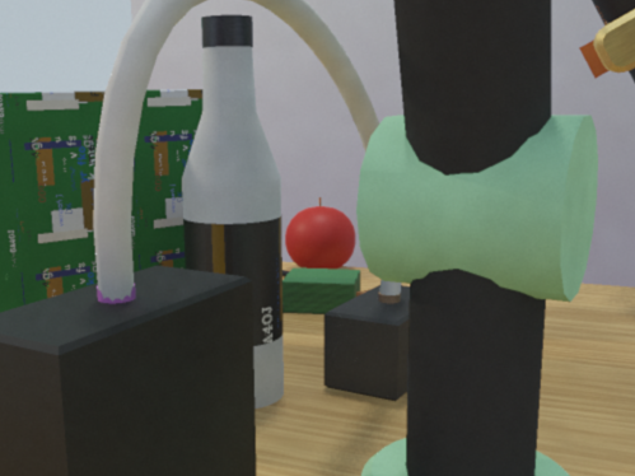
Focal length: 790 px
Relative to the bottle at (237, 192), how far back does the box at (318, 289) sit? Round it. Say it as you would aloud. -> twenty-three centimetres
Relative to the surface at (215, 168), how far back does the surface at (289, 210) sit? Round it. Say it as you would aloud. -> eighty-two centimetres
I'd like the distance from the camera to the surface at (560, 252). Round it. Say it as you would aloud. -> twenty-six centimetres
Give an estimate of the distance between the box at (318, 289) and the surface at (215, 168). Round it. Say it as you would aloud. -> twenty-five centimetres
